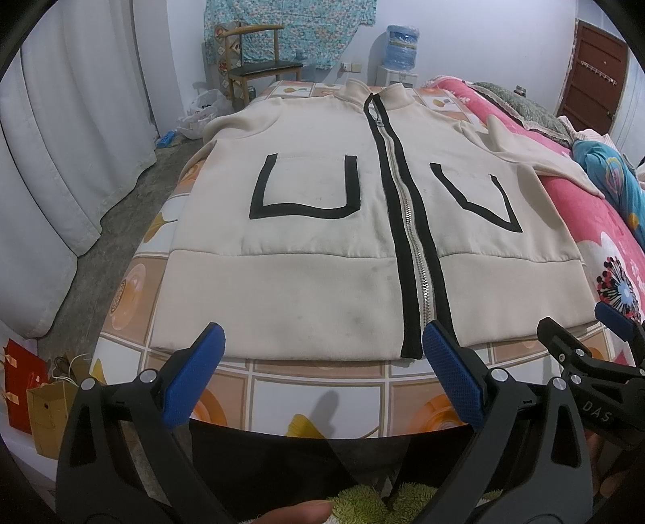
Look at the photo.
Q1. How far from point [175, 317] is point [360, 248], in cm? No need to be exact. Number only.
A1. 17

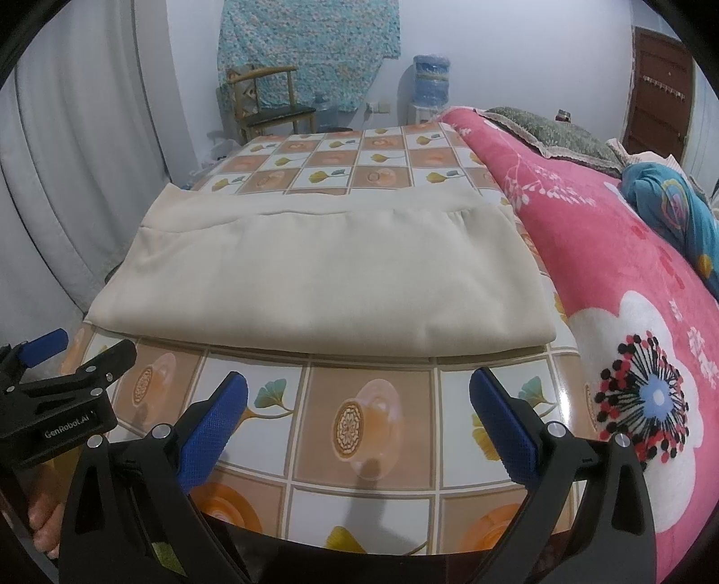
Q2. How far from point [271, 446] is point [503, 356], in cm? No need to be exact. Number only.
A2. 19

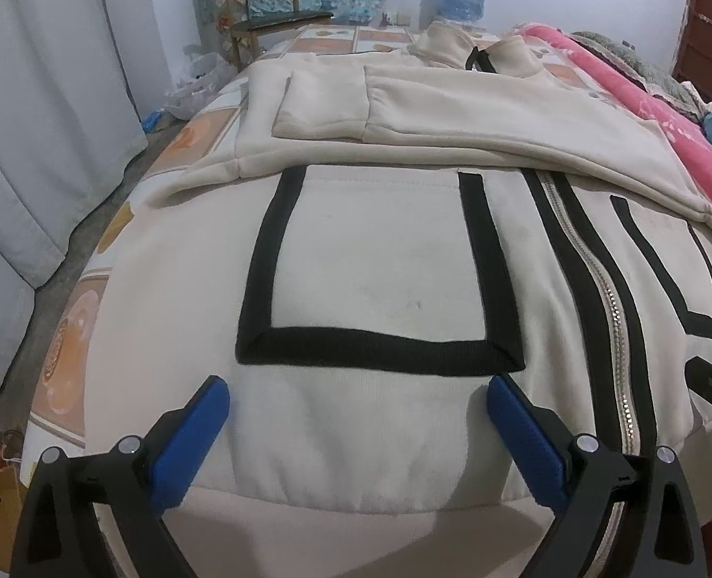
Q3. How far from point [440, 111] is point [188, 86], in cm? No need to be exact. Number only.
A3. 160

